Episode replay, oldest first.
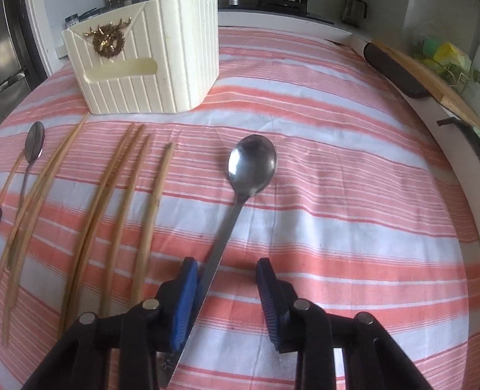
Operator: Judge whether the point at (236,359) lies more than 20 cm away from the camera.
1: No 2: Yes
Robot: 1: No
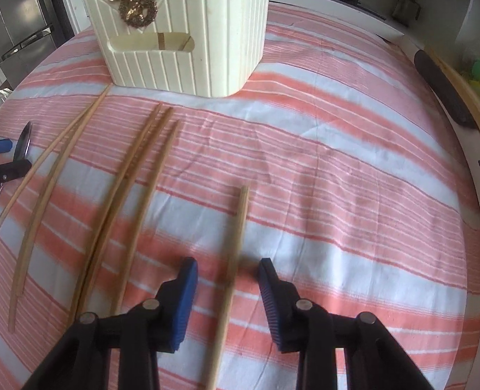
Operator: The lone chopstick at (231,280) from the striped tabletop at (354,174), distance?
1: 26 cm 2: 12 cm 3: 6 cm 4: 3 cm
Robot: 2: 12 cm
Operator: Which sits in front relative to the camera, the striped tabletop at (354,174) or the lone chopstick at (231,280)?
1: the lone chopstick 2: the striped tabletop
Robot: 1: the lone chopstick
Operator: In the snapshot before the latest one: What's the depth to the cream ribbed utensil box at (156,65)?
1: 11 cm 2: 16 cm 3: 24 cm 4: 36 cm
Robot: 2: 16 cm
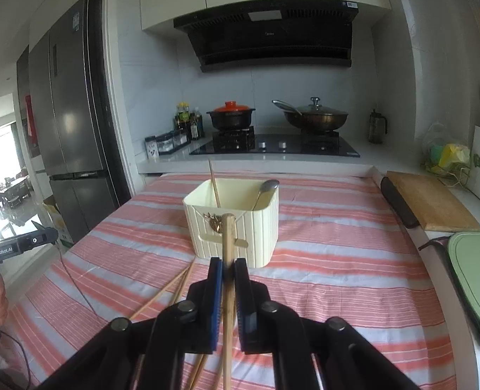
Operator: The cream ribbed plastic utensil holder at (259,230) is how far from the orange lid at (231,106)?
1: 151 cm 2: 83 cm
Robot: 2: 83 cm
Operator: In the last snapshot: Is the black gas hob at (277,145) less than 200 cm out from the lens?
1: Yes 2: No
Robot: 1: Yes
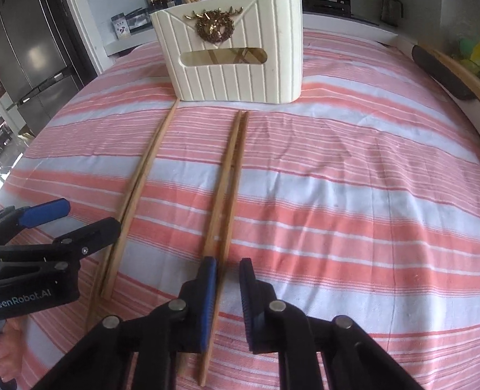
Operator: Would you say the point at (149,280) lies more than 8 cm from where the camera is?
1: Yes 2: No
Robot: 1: Yes
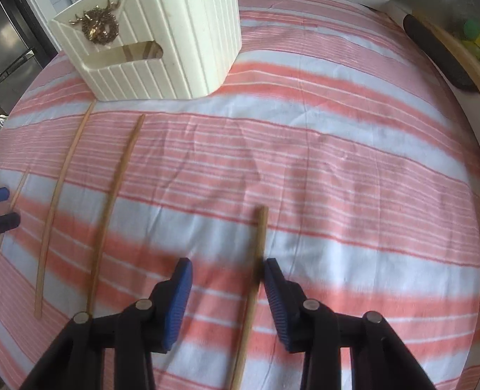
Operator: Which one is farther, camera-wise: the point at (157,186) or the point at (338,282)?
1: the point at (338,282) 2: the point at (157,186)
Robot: 2: the point at (157,186)
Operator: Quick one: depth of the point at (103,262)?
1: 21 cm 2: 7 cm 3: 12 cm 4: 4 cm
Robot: 3: 12 cm
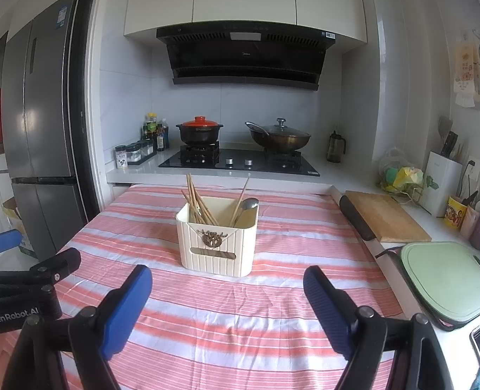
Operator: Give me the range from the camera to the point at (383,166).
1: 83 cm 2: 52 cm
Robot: 1: 83 cm
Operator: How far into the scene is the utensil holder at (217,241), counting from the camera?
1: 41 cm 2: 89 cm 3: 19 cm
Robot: 1: 41 cm
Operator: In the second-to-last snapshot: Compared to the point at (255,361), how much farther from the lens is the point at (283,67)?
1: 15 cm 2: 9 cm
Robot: 2: 9 cm
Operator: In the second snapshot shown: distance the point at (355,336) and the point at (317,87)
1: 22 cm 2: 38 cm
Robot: 1: 22 cm
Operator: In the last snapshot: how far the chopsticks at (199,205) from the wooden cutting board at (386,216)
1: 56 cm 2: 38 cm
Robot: 1: 56 cm
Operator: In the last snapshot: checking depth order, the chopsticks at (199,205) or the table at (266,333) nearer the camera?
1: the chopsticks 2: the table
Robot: 2: the table
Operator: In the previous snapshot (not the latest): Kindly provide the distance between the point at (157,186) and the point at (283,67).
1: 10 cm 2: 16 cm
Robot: 2: 16 cm
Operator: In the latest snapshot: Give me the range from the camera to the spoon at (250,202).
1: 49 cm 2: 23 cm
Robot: 1: 49 cm
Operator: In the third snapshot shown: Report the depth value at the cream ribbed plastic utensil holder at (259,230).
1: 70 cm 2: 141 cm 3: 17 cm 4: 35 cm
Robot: 4: 35 cm
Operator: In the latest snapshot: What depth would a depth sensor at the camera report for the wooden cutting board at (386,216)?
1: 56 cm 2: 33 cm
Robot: 1: 56 cm
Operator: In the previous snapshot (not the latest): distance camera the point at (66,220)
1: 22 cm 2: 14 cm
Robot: 2: 14 cm
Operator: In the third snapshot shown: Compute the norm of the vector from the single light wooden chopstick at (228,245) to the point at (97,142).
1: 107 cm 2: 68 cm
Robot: 1: 107 cm
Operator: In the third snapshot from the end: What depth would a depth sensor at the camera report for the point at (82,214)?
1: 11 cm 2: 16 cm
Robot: 2: 16 cm
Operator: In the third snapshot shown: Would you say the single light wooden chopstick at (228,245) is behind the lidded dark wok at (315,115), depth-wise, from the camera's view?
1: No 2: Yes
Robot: 1: No
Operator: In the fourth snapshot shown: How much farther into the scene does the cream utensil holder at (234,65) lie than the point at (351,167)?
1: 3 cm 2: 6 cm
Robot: 1: 3 cm
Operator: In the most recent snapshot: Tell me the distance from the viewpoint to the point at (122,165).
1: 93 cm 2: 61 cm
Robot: 1: 93 cm
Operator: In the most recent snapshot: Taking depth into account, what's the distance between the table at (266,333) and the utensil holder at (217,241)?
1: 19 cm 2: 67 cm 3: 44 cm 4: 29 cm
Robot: 1: 19 cm
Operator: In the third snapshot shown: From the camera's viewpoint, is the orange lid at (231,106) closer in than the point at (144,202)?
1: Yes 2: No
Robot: 2: No
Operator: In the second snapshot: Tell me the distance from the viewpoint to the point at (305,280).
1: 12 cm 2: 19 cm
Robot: 1: 12 cm
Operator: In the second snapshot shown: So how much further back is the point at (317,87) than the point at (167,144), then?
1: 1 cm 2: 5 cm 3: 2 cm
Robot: 2: 5 cm
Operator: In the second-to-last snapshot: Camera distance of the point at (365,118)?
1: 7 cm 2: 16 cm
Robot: 2: 16 cm
